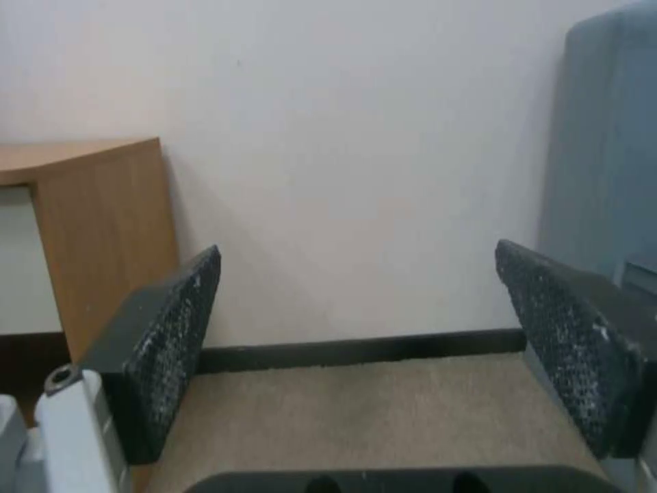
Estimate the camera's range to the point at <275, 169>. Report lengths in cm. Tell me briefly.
I'd say 73.9 cm.
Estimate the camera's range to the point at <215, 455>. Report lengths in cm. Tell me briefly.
I'd say 65.2 cm.
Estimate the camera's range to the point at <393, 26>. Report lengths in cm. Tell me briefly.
I'd say 67.6 cm.
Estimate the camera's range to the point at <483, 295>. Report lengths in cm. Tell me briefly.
I'd say 83.0 cm.
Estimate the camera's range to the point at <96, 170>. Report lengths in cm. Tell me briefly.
I'd say 51.1 cm.
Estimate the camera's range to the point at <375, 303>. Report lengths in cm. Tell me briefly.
I'd say 82.6 cm.
